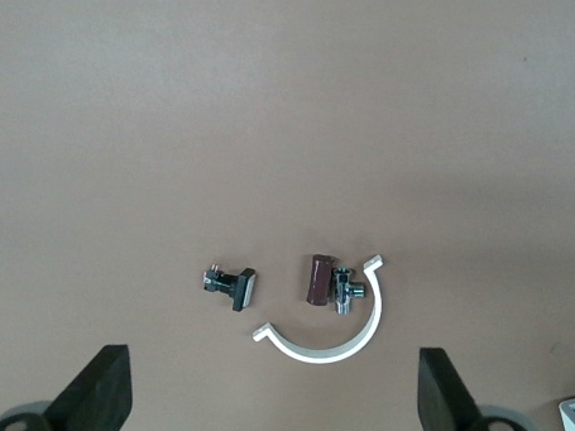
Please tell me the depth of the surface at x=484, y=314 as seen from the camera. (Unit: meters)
0.651 meters
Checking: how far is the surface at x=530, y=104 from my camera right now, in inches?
23.2 inches
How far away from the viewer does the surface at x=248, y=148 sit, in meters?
0.624 meters
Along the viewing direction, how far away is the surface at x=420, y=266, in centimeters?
64.3 centimeters
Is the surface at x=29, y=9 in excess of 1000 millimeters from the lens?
no
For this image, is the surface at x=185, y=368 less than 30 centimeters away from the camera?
no
